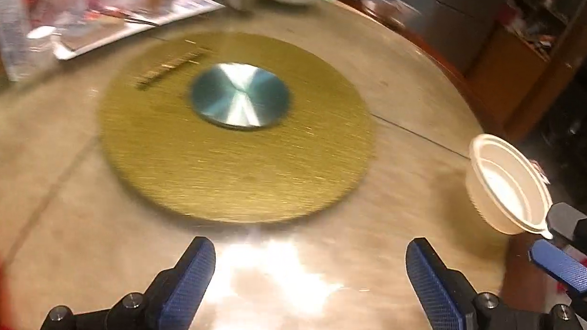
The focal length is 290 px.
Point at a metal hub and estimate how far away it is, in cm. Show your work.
Position in the image: (240, 95)
Endpoints: (190, 89), (290, 102)
Size in pixels = √((290 − 190)² + (102 − 89)²) = 101 px
Actual size ≈ 11.4 cm
Distance from the camera = focal length × actual size / size in pixels = 290 × 11.4 / 101 = 32.7 cm
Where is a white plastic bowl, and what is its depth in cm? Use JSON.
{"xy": [506, 185], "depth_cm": 33.6}
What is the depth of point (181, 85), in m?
0.302
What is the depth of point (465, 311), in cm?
6.8
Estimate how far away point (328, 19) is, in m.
0.602
